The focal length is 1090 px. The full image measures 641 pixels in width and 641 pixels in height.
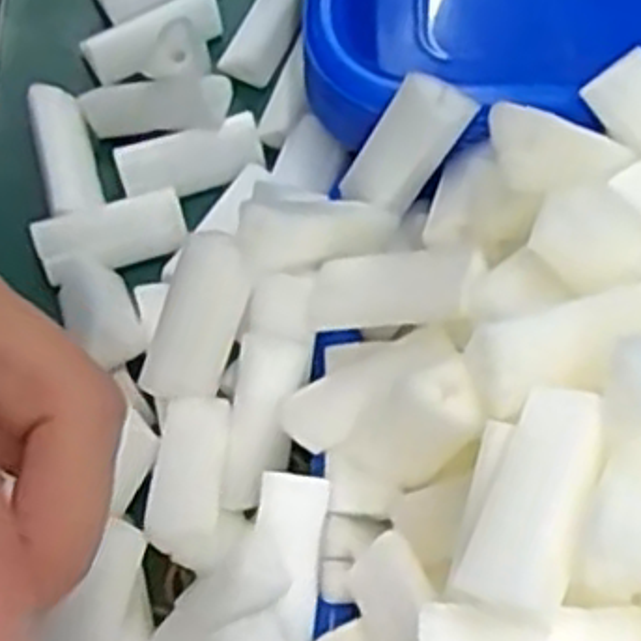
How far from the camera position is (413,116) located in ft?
0.935

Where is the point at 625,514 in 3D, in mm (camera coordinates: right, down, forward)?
(55, 35, 199)

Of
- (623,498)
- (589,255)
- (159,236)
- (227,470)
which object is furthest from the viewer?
(159,236)

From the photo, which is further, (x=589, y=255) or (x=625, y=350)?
(x=589, y=255)

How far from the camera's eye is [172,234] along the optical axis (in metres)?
0.336

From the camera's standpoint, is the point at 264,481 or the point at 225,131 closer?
the point at 264,481

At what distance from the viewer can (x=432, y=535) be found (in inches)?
10.42

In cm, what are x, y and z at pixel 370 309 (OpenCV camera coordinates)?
(1.3, -0.3, 27.7)

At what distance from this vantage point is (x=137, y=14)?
1.191ft

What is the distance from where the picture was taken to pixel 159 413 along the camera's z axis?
0.294 m

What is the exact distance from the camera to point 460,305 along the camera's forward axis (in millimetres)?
256

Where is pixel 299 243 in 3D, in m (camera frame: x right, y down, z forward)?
(-0.005, -0.019, 0.277)

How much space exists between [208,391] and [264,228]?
0.048 metres

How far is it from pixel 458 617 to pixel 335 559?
56 mm

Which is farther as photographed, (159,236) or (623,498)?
(159,236)

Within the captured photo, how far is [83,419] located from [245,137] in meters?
0.172

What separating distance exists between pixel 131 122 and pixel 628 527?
0.213 m

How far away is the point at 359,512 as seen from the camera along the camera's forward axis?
0.274 m

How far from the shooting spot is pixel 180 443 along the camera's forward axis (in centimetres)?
28.4

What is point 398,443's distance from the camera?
0.272m

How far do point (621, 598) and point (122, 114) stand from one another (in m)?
0.215

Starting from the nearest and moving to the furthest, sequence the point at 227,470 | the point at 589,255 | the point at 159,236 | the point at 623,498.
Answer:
the point at 623,498 < the point at 589,255 < the point at 227,470 < the point at 159,236

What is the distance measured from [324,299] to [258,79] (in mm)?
109
